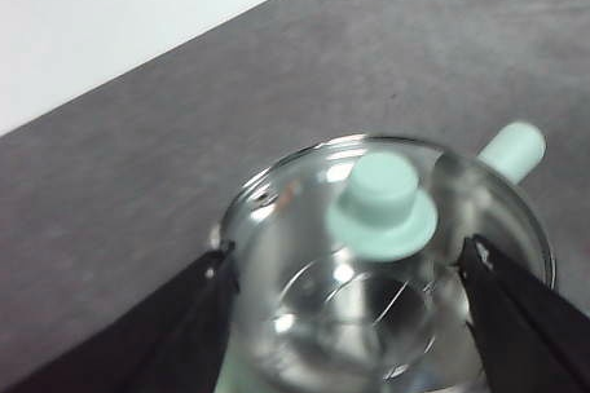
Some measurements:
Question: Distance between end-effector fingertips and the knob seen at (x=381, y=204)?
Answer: Something like 13.0 centimeters.

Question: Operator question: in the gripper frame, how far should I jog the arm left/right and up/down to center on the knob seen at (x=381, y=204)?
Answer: Shift 1.2 centimeters right and 5.3 centimeters down.

